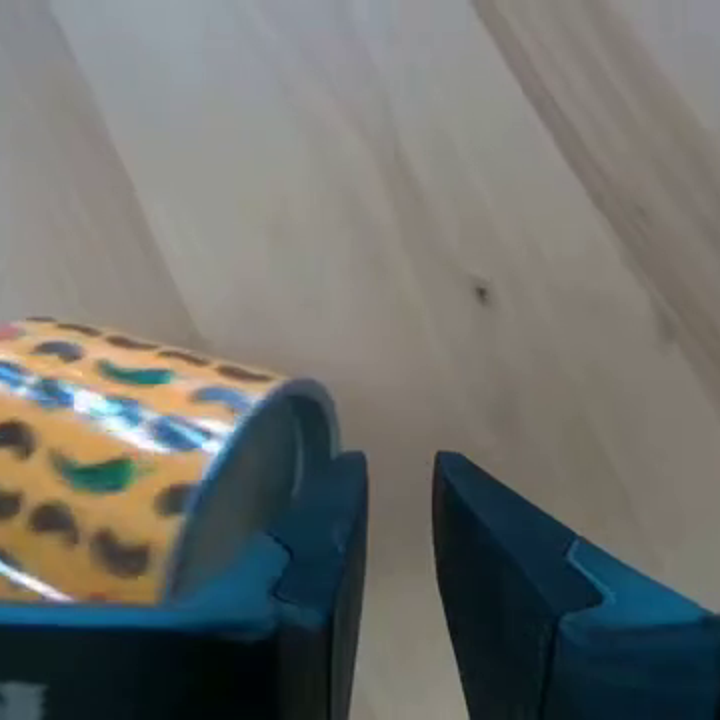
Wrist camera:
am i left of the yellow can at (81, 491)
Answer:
nope
